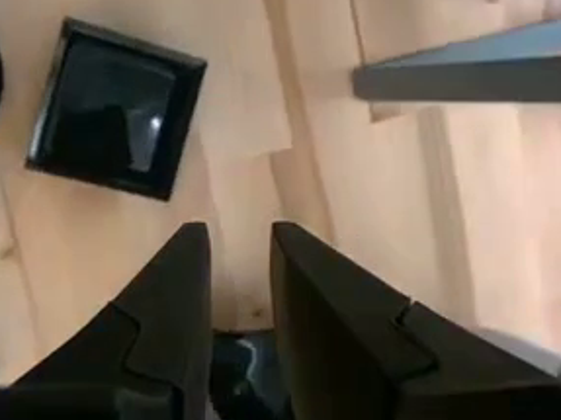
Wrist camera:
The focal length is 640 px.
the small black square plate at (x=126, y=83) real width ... 6 centimeters.
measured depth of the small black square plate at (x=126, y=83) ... 27 centimeters.
